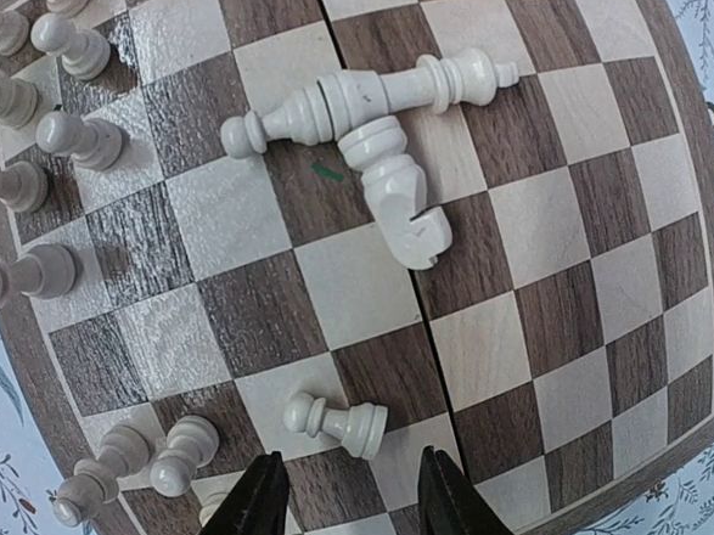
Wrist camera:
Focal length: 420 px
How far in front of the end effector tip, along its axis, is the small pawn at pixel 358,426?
1.3 centimeters

